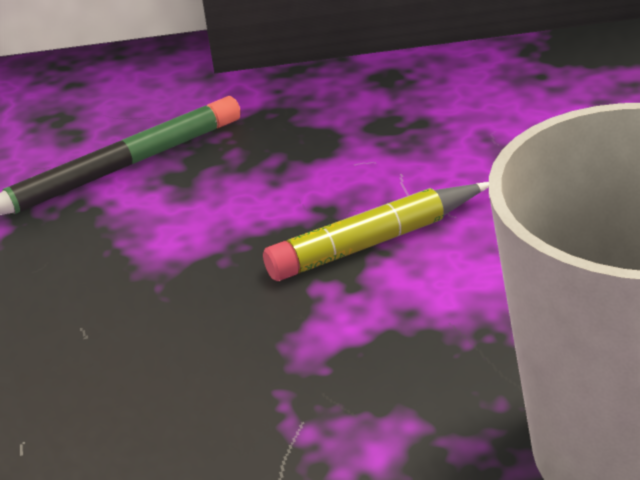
**Need depth of the spot at (56, 41) from the camera. Use inches. Round it. Leave out the unit.**
21

**More than 40 in between the camera and the marker seen at (364, 230)?**
no

**What's the camera's distance to the spot at (267, 292) (inches)? Round it. Leave out the unit.**
16

